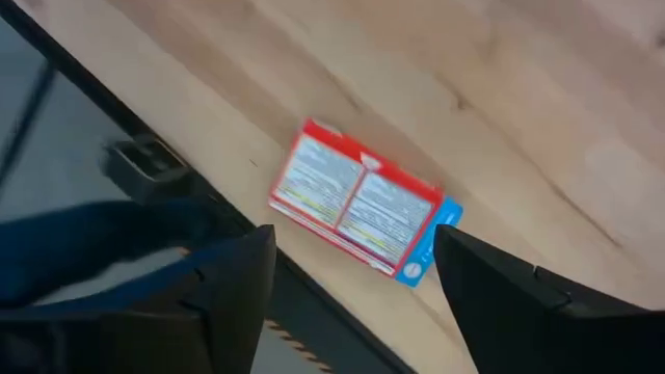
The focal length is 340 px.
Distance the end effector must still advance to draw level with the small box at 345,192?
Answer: Around 13.7 cm forward.
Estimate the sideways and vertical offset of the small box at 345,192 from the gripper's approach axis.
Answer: Shift 0.1 cm left and 3.5 cm down.
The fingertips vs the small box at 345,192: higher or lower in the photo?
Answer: In the photo, the fingertips appear lower than the small box at 345,192.
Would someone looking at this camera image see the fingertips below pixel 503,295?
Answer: No.
